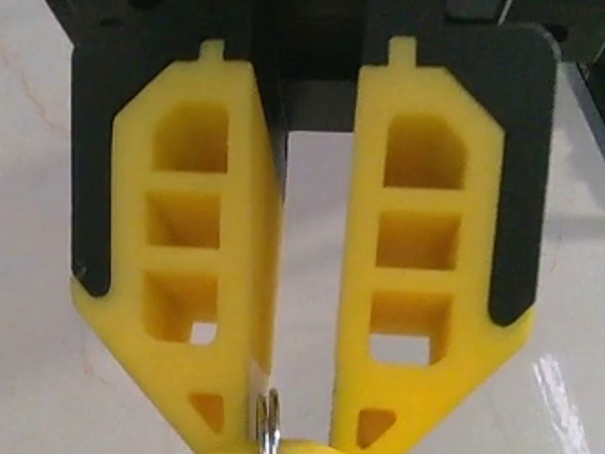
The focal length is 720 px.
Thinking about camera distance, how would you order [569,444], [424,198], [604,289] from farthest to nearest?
[604,289] → [569,444] → [424,198]

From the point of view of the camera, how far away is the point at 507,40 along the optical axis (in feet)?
0.320

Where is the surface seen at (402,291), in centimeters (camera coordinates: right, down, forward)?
(1.3, 0.9, 9.8)

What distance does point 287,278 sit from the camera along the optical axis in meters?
0.339

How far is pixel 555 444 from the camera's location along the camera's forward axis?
0.298 m

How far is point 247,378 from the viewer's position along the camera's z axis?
10.1 cm

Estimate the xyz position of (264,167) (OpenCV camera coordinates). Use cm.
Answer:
(-0.6, -0.9, 11.2)

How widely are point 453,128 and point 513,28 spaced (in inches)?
0.62

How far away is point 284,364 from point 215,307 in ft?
0.704

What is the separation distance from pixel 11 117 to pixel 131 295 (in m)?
0.335

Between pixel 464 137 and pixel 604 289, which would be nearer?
pixel 464 137

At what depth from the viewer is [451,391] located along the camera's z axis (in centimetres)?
9.9

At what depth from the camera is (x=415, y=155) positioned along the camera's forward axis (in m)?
0.104

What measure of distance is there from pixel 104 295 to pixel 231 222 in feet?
0.069

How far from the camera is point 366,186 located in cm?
9.7

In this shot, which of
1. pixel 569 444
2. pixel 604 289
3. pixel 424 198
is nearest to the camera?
pixel 424 198

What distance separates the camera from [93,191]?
10.1 centimetres

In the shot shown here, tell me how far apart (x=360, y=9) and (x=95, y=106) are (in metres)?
0.046

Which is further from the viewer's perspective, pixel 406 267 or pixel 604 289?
pixel 604 289

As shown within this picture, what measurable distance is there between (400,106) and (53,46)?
38.1 cm

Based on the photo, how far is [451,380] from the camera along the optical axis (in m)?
0.098

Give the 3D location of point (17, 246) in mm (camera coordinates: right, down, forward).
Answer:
(-143, 10, 350)

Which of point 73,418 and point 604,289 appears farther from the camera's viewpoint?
point 604,289
